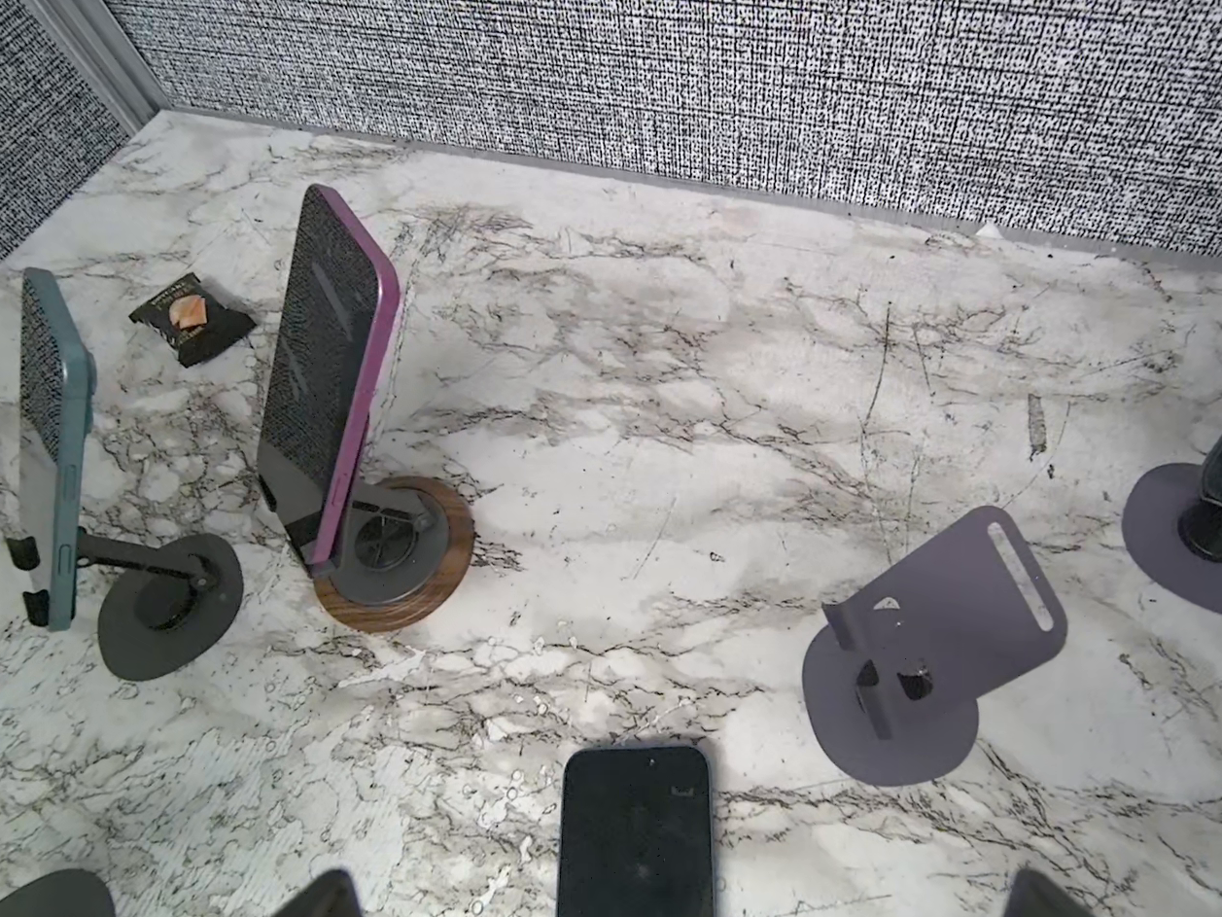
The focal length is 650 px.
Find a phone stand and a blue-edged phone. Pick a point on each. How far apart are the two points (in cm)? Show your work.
Phone stand: at (936, 635), depth ~ 26.1 cm
Blue-edged phone: at (54, 359), depth ~ 25.4 cm
Gap in the image plane ~ 36.1 cm
Depth gap = 26.1 - 25.4 = 0.7 cm
Straight-line distance = sqrt(gap in the image plane**2 + depth gap**2) = sqrt(36.1**2 + 0.7**2) = 36.1 cm
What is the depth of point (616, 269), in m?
0.498
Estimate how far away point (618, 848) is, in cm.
30.1
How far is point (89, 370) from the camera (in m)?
0.257
